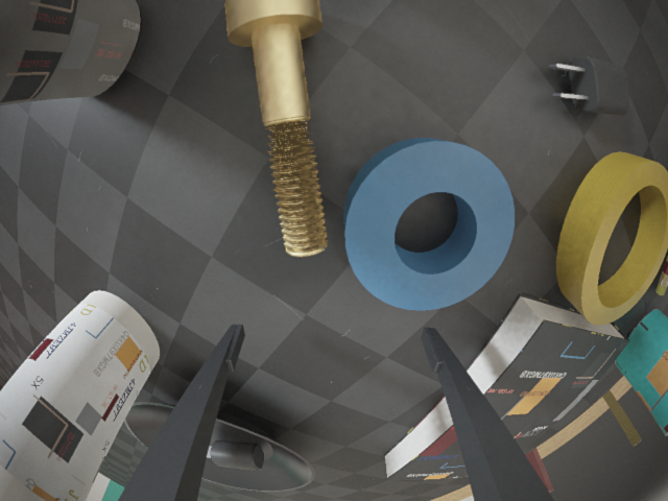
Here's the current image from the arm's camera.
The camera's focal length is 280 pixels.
Camera distance of the plate near (276,459)? Answer: Around 204mm.
how far away is the book near (516,383) from the camera in this shot Answer: Around 127mm.
Length of the straight line joining the charger near (237,455) and point (495,380)? Answer: Around 197mm.
How far does the camera sit from the bolt near (285,109)? Answer: Around 75mm.
In this image, is point (98,349) over 80mm away from the camera? Answer: Yes.
Need depth of the charger near (237,455) from the camera. Answer: Around 176mm.
Find the distance between point (159,380) and the camera. Answer: Around 167mm.
From this vantage point, how far off is point (426,244)? Answer: Around 118mm.
